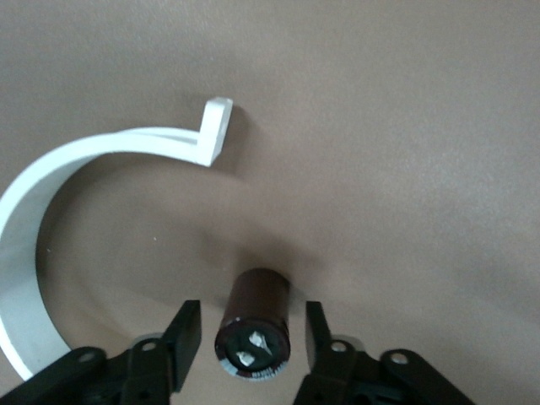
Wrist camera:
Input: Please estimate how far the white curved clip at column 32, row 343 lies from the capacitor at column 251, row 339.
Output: 4.8 inches
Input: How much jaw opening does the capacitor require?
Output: 1.0 inches
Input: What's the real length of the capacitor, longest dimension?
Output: 2.0 inches
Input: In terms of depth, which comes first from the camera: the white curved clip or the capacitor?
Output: the capacitor
